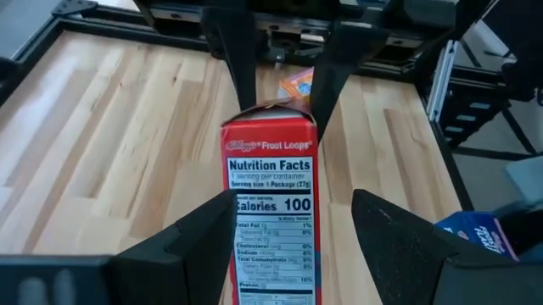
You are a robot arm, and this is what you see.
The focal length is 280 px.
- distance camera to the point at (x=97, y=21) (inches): 20.9
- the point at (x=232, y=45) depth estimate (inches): 5.9
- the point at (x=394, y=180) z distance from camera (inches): 17.7
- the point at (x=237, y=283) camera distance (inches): 4.9
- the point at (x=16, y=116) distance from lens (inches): 15.9
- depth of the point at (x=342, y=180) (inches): 17.1
